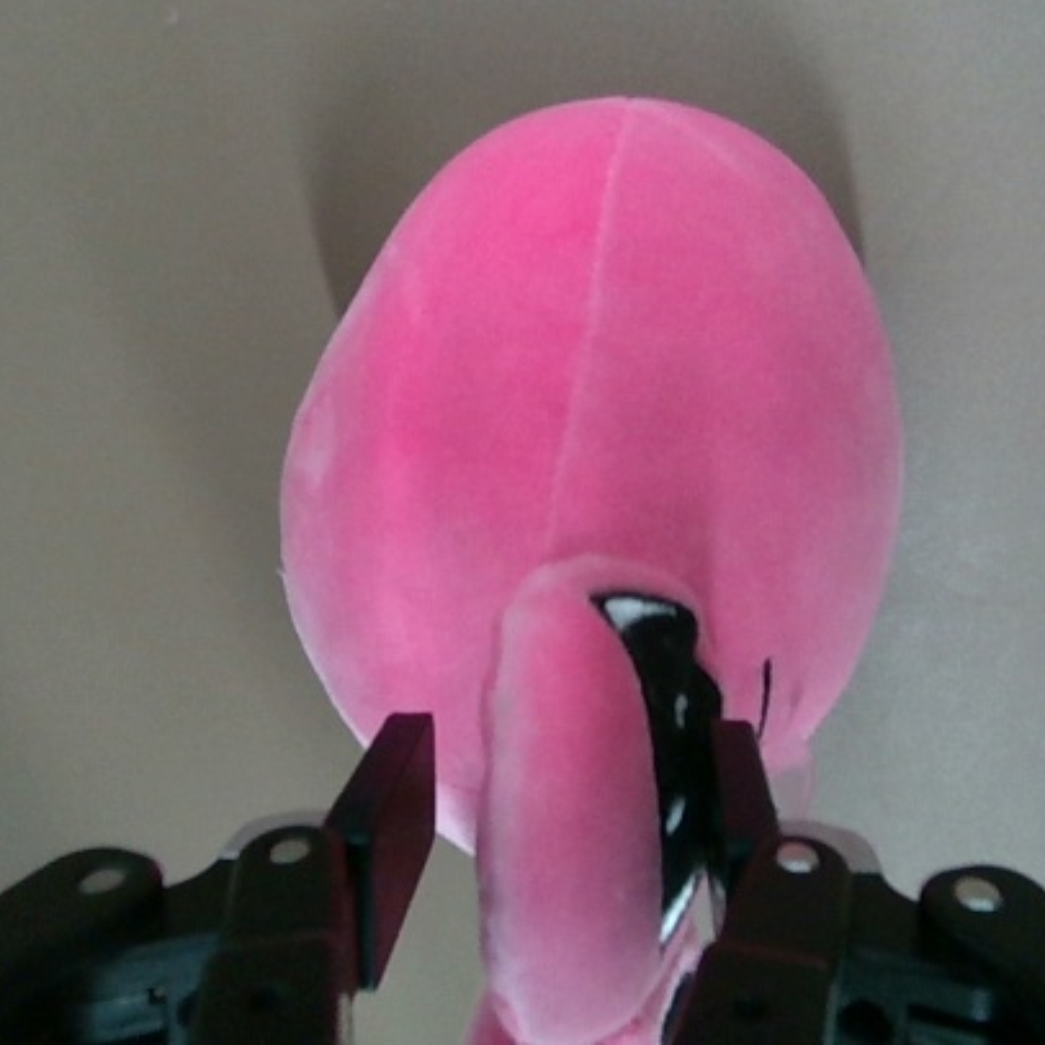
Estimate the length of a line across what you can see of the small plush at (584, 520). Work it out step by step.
True size ≈ 15.2 cm
Opposite edges: (461, 849), (733, 123)
Apparent size = √((733 − 461)² + (849 − 123)²) = 775 px
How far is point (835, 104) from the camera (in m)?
0.25
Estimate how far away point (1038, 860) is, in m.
0.35
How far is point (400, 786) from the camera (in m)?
0.14
